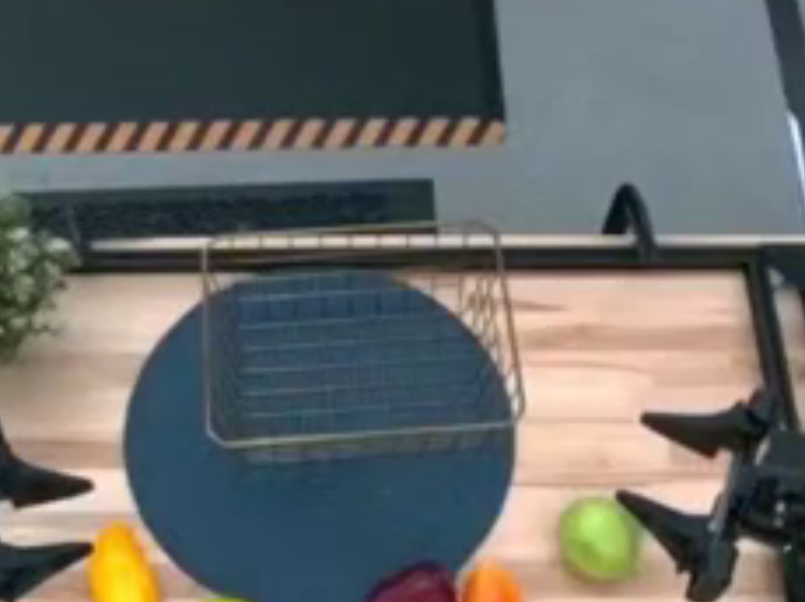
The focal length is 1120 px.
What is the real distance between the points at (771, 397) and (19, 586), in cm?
61.1
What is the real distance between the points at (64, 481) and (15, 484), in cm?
3.9
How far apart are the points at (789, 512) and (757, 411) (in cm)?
11.5
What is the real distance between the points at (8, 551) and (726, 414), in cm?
56.9
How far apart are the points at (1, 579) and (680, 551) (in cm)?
51.9
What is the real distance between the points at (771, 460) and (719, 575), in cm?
9.2
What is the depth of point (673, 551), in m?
0.87
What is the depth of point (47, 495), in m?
0.91
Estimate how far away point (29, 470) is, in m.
0.90
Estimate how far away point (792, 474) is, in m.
0.80
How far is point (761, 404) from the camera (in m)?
0.89
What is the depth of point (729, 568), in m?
0.82
